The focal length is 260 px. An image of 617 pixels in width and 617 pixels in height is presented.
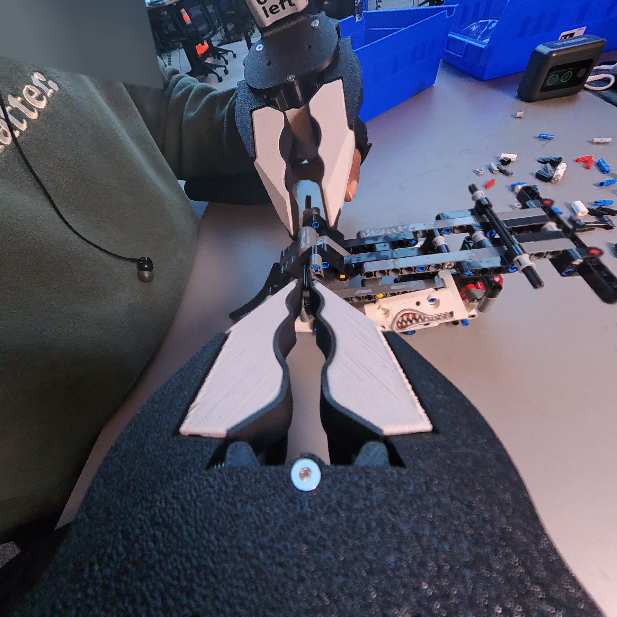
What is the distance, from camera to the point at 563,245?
145mm

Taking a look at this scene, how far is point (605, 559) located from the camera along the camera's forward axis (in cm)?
12.3

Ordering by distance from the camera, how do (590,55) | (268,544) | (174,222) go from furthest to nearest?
(590,55), (174,222), (268,544)

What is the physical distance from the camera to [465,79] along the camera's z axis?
502 millimetres

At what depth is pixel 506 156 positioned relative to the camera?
319 mm

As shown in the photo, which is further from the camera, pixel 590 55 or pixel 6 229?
pixel 590 55

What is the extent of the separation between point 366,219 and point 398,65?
0.327 metres

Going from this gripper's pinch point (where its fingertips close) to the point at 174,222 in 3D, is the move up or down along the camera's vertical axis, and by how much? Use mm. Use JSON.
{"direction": "up", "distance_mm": 80}

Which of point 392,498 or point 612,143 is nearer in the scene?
point 392,498

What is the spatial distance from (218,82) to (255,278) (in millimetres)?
4759

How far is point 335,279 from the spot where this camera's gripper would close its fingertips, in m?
0.032

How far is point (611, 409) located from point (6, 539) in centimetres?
40.9

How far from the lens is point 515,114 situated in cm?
39.0

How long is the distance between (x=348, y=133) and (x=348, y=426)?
0.585 feet

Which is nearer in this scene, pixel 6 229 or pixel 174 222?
pixel 6 229

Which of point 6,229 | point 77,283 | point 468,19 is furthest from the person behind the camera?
point 468,19

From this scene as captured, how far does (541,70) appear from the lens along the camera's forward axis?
37.1cm

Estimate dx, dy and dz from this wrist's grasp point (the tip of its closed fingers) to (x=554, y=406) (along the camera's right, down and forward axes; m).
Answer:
(0.155, 0.076, 0.011)

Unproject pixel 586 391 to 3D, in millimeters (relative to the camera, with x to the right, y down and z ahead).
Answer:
(177, 53, 165)

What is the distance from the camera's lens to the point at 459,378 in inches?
7.19

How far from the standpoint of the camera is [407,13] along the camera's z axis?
484mm

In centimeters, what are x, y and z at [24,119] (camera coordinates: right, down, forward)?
(-18.2, -12.2, 16.6)

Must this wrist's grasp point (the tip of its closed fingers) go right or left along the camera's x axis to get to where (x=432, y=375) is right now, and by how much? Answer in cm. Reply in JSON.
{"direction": "right", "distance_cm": 3.8}

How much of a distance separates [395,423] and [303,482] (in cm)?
2.7

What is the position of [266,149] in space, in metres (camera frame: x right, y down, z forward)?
(-0.030, -0.116, 0.188)

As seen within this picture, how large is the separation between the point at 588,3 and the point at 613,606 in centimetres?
74.1

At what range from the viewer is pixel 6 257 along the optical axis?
0.149m
